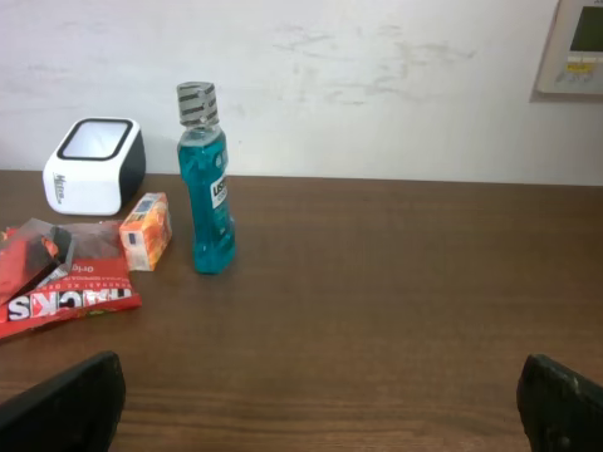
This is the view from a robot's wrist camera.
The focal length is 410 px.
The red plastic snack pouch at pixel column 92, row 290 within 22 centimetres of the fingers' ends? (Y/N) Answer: N.
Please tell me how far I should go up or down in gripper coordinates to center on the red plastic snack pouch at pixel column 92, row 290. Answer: Down by 11.8 centimetres.
